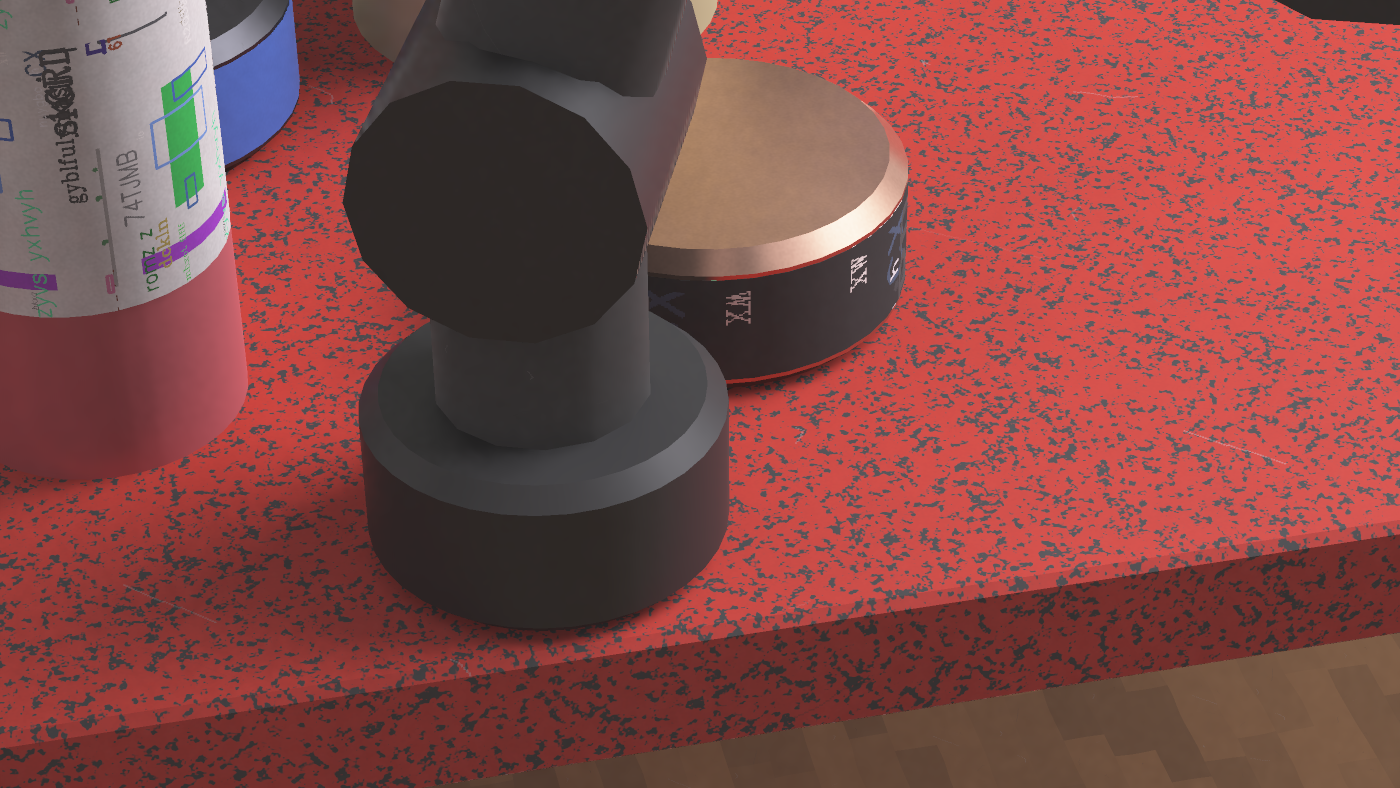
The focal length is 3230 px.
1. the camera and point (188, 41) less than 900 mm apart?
yes
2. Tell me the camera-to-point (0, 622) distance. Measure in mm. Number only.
617
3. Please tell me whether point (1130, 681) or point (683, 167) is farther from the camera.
point (1130, 681)
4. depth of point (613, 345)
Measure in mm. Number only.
595
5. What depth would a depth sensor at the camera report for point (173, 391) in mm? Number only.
649
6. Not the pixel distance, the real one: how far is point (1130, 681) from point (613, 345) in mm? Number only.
1385
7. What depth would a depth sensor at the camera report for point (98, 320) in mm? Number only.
631
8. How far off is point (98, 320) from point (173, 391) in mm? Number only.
25
